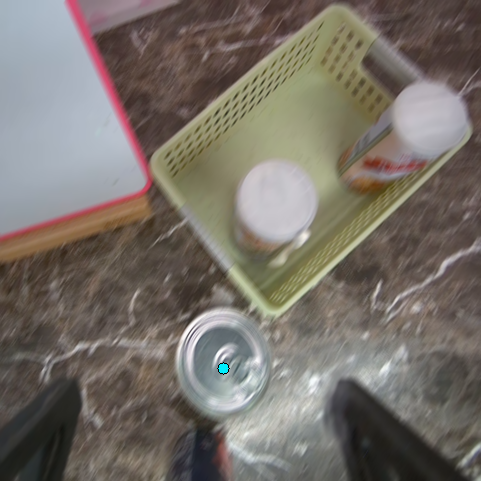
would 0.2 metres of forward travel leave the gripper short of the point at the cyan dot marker No.
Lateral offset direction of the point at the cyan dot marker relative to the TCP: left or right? Right.
